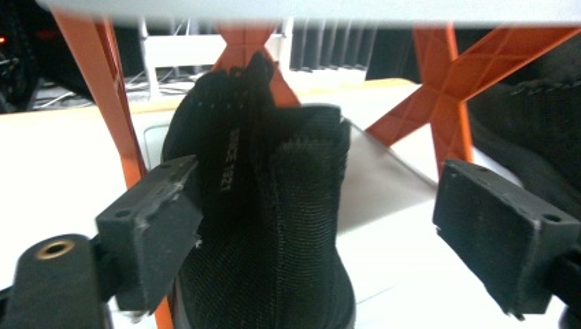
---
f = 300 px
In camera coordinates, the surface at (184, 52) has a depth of 158.4 centimetres.
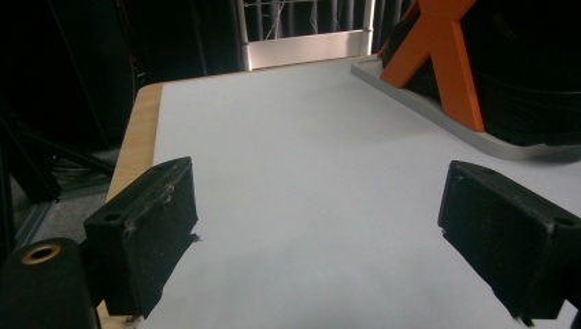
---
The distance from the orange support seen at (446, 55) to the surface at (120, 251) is 27.6 centimetres.
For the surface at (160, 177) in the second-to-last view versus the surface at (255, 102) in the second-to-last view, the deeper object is the surface at (255, 102) in the second-to-last view.
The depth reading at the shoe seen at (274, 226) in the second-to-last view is 8.9 centimetres.
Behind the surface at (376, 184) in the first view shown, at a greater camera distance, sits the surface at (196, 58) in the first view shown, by 136.5 centimetres.
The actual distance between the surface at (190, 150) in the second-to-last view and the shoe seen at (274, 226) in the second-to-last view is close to 9.5 centimetres.
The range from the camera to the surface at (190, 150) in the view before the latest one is 16.5 centimetres.
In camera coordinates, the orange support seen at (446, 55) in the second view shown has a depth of 25.1 centimetres.
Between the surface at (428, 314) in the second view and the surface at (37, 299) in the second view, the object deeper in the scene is the surface at (428, 314) in the second view.
